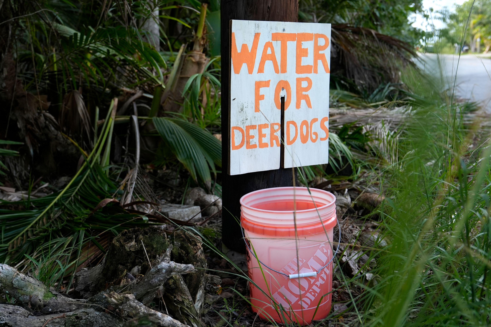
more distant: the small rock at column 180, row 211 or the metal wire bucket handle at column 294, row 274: small rock
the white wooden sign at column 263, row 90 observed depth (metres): 1.96
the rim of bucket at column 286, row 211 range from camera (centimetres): 185
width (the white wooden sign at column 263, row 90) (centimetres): 34
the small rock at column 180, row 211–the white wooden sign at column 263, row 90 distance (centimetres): 68
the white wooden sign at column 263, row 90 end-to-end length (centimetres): 50
